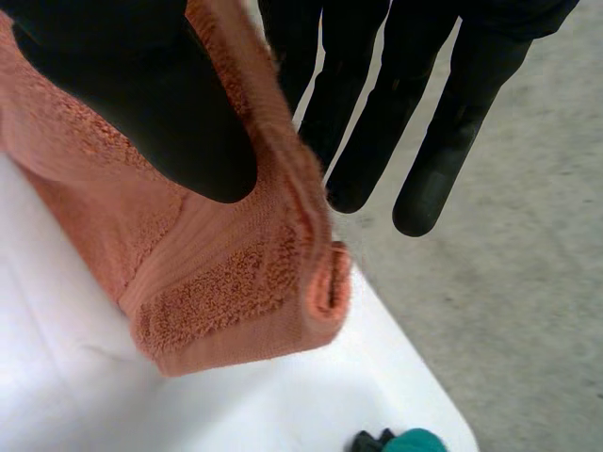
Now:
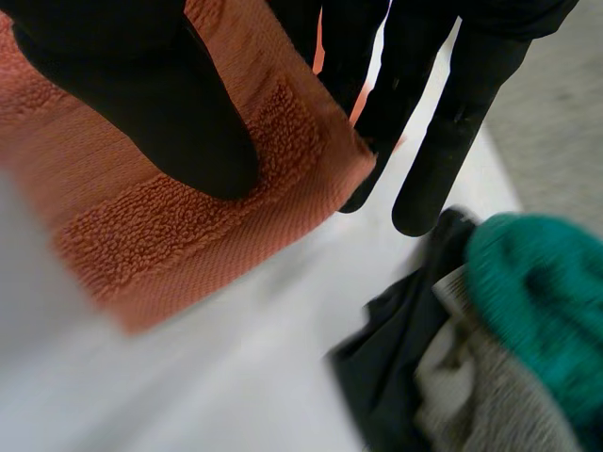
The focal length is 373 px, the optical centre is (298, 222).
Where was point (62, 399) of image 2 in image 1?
out of view
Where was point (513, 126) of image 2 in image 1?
[419, 321]
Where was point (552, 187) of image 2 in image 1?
[461, 369]
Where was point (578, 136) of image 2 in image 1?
[466, 328]
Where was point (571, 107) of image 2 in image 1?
[454, 307]
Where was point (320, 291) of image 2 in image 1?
out of view
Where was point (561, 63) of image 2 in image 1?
[438, 276]
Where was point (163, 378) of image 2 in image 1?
out of view
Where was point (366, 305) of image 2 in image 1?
out of view
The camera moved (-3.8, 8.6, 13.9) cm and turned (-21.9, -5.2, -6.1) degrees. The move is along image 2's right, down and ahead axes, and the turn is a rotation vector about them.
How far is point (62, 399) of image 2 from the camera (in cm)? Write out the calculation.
Match in image 1: out of view, so can't triangulate
Estimated depth ≈ 15.7 cm
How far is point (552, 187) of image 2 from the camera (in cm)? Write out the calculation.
Match in image 1: (461, 369)
Lens distortion: small
Without the rotation = (461, 369) rotated by (21.9, 5.2, 6.1) degrees = (479, 240)
Shift in x = 479 - 552 = -73 px
Pixels from centre = 479 - 298 = 181 px
Depth = (focal length · move right - pixels from centre · move ahead) / shift = (373 · (-3.8) - 181 · 13.9) / (-73) = (-1417.4 - 2515.9) / (-73) = -3933.3 / (-73) = 53.9 cm
